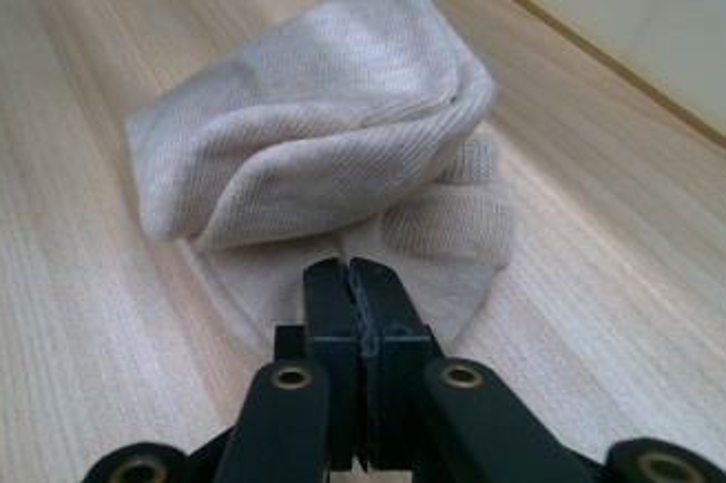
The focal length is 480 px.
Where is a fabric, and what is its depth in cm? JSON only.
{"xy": [293, 149], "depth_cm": 8.2}
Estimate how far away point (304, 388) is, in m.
0.061
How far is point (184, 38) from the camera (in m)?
0.176
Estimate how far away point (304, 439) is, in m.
0.053
